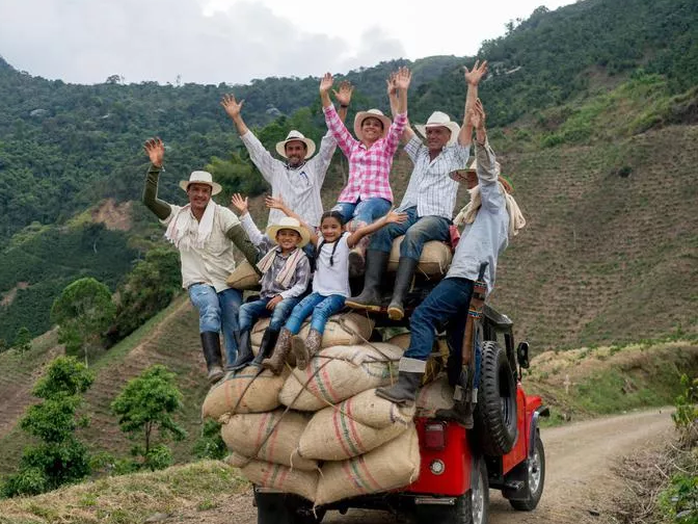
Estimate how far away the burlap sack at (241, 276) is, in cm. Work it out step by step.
Edge pixels: (227, 278), (260, 277)
Actual size: about 29.2 cm
Size in the image = sqrt((260 - 227)^2 + (278 - 277)^2) = 33 px
Focal length: about 750 px
Distance = focal length * actual size / size in the image = 750 * 29.2 / 33 = 663.6 cm
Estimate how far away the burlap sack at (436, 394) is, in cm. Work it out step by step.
Edge pixels: (416, 407), (452, 389)
Actual size: about 30.3 cm
Size in the image = sqrt((452 - 416)^2 + (407 - 389)^2) = 40 px
Distance = focal length * actual size / size in the image = 750 * 30.3 / 40 = 568.1 cm
